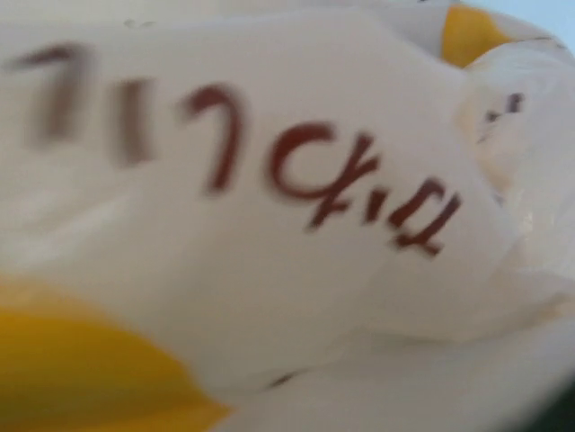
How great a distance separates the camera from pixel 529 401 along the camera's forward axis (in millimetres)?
49
